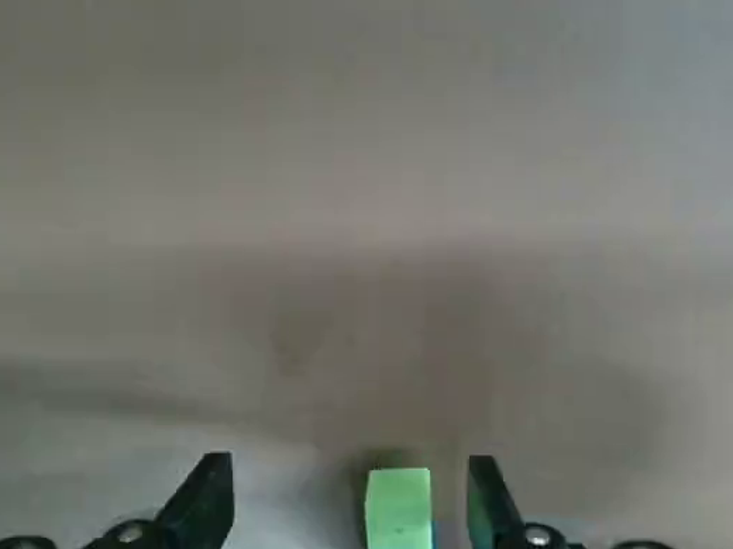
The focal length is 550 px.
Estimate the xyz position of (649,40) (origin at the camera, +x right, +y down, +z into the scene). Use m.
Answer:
(0.076, -0.063, 0.146)

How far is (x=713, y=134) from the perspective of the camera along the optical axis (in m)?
0.15

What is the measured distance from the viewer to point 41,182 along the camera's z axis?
167 mm

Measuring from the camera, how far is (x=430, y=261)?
0.16 m

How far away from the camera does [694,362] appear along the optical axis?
16.0cm

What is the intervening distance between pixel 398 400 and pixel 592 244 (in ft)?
0.24

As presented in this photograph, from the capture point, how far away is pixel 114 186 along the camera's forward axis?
6.51 inches

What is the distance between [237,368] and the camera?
0.566 ft

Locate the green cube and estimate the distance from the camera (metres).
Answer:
(396, 511), 0.151 metres

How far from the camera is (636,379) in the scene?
162mm

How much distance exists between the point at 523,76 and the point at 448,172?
0.106ft

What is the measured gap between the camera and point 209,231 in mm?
165

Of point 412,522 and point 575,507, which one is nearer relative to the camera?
point 412,522

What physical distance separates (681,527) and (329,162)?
0.16 meters

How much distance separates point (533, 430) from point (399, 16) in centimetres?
12.7

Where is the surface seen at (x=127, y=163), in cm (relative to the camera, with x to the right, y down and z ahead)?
(-7.0, -3.2, 16.4)
